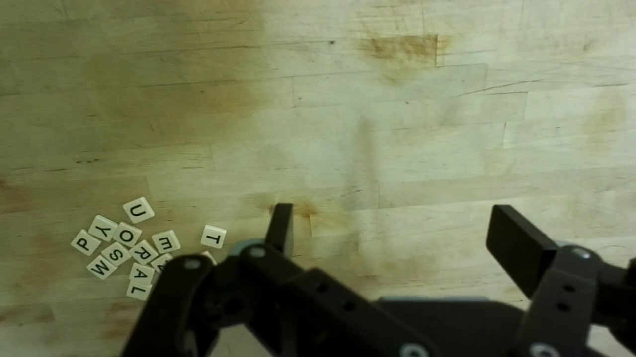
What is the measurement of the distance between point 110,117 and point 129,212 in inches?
3.10

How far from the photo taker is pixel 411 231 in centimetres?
32.9

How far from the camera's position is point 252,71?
0.270 meters

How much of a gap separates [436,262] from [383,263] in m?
0.050

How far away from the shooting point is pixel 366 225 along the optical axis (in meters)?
0.324

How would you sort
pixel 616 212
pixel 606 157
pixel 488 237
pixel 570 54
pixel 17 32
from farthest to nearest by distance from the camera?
pixel 616 212 → pixel 606 157 → pixel 570 54 → pixel 17 32 → pixel 488 237

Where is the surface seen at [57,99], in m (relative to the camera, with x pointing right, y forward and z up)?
(-0.195, 0.270, 0.060)

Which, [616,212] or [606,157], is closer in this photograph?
[606,157]

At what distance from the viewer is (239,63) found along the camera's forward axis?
26.8 centimetres

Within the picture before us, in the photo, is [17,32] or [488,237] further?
[17,32]

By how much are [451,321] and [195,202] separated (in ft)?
0.847

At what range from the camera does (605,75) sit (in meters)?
0.285

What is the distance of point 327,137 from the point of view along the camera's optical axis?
292mm

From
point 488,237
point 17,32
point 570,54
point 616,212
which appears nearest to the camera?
point 488,237

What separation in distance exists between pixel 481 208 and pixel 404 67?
145 mm

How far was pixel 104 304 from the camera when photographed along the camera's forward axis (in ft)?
1.113

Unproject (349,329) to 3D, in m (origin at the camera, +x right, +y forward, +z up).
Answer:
(0.006, 0.076, -0.031)

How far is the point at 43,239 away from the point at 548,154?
434 millimetres

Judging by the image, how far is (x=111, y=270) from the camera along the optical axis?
32.1 cm

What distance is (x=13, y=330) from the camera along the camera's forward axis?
1.131ft

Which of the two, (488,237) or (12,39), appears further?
(12,39)

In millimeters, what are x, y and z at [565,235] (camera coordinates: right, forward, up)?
(228, 339, -52)

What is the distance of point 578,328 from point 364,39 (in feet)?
0.767
